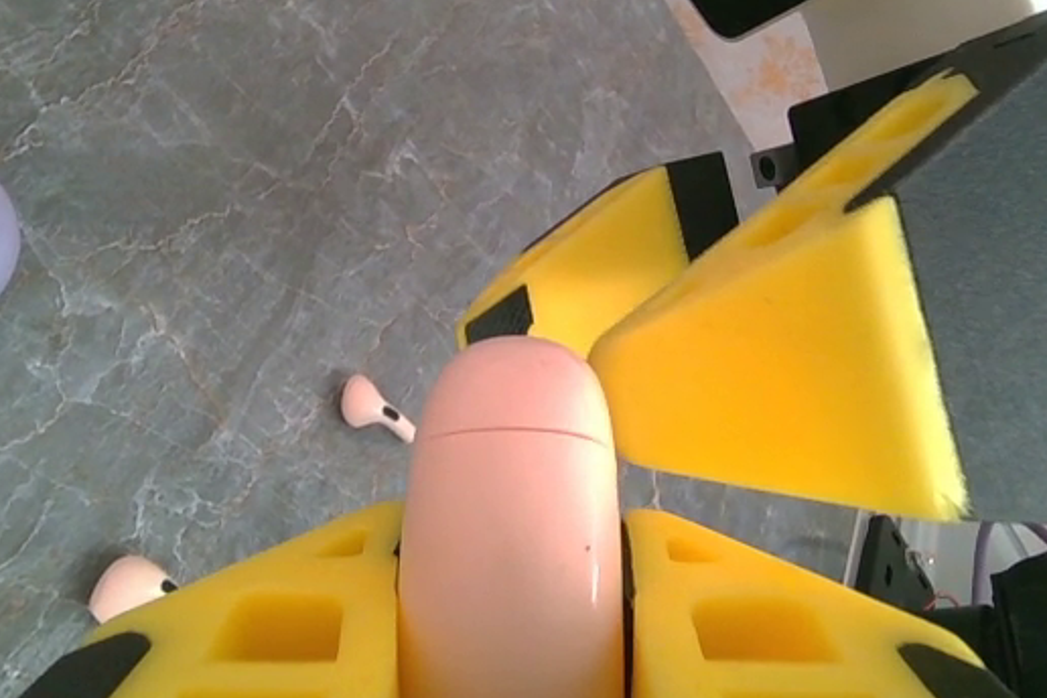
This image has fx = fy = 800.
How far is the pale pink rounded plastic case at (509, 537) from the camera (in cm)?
6.9
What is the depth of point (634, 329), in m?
0.096
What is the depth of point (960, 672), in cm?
5.9
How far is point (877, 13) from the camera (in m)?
0.160
